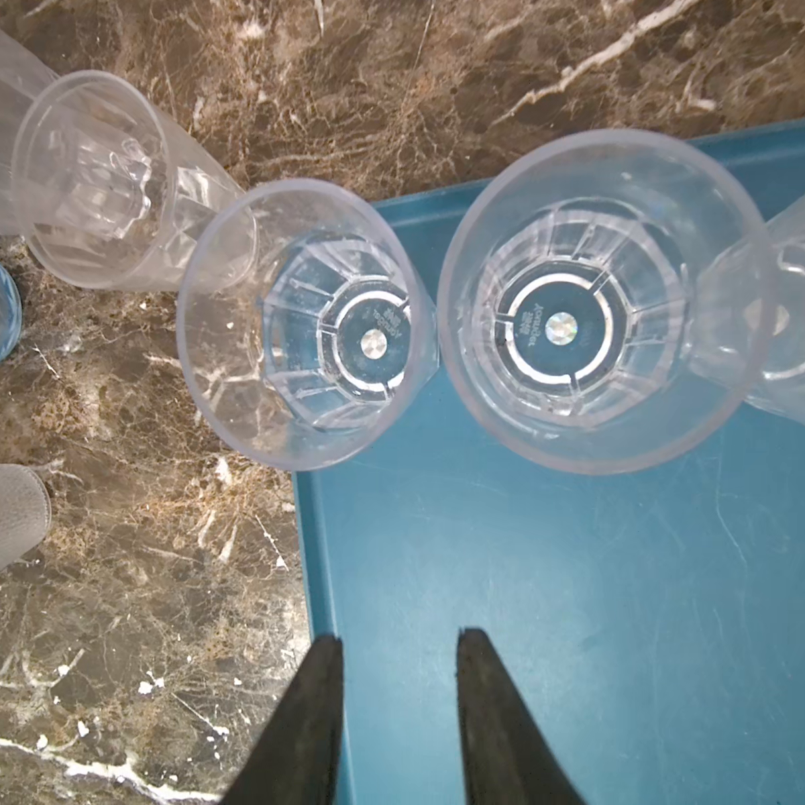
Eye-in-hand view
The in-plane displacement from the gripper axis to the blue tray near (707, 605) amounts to 13.8cm right and 8.0cm down.
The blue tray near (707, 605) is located 18.0cm from the end effector's fingertips.
